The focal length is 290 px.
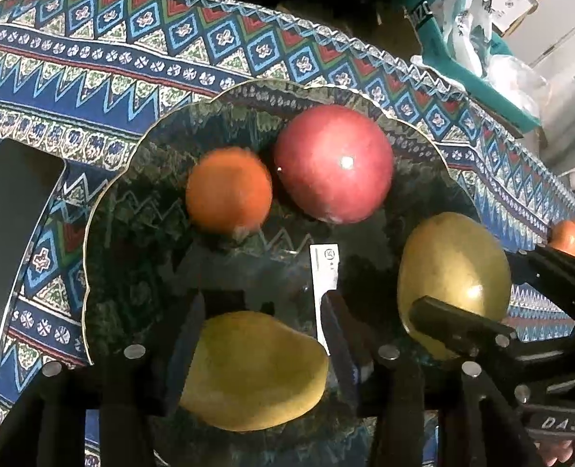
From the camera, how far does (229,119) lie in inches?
6.81

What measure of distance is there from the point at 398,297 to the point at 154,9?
0.942 ft

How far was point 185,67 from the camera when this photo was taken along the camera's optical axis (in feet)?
0.623

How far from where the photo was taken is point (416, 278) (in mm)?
140

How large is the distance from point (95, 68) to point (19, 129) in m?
0.079

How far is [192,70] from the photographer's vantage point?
0.628ft

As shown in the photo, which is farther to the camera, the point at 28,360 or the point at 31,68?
the point at 31,68

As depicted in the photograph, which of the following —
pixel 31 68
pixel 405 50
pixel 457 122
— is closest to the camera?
pixel 31 68

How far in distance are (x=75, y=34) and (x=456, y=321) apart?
1.081 feet

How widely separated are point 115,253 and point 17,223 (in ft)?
0.257

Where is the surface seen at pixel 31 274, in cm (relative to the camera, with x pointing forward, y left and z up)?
(13.2, 16.2, -2.9)

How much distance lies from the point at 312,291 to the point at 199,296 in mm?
93

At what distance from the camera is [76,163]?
0.158 meters

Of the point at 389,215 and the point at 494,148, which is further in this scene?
the point at 494,148

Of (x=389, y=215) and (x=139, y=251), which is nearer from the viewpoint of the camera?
(x=139, y=251)

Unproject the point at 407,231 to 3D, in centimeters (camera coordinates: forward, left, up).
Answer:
(21.3, -9.3, 0.1)

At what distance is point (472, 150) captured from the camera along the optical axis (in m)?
0.231

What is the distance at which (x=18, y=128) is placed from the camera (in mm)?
139

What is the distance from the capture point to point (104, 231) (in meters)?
0.123

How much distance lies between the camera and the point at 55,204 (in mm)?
148

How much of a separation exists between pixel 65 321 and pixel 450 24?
2.154ft

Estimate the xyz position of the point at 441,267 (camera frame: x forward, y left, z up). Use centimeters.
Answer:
(13.1, -7.7, -1.7)

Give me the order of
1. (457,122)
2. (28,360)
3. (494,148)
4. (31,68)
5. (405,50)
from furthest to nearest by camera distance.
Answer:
(405,50), (494,148), (457,122), (31,68), (28,360)
